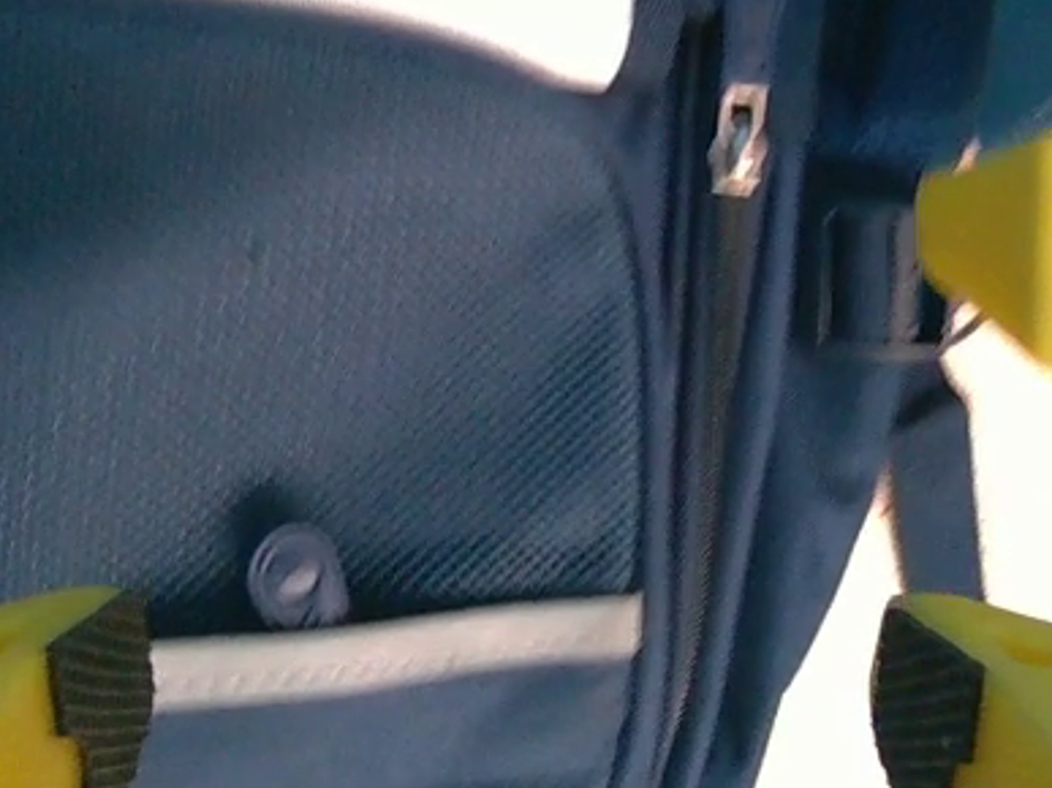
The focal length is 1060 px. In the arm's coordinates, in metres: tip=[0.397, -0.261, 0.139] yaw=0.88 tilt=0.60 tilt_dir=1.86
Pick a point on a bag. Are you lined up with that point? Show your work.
Bag: pixel (286, 107)
Going straight down, the gripper lands at: (340, 494)
Error right in the picture ~ -0.009 m
Error up in the picture ~ 0.058 m
Picture right, in the arm's axes = (cos(yaw), sin(yaw)) = (cos(0.88), sin(0.88)) = (0.637, 0.771)
Picture up, in the arm's axes = (-sin(yaw), cos(yaw)) = (-0.771, 0.637)
Move = error right * picture right + error up * picture up = -0.009 * (0.637, 0.771) + 0.058 * (-0.771, 0.637) = (-0.050, 0.030) m
New position = tip + move = (0.397, -0.261) + (-0.050, 0.030) = (0.347, -0.231) m
Length of the move = sqrt((-0.050)**2 + 0.030**2) = 0.058 m
Lined up (within 0.02 m)? 0.058 >= 0.02, so no
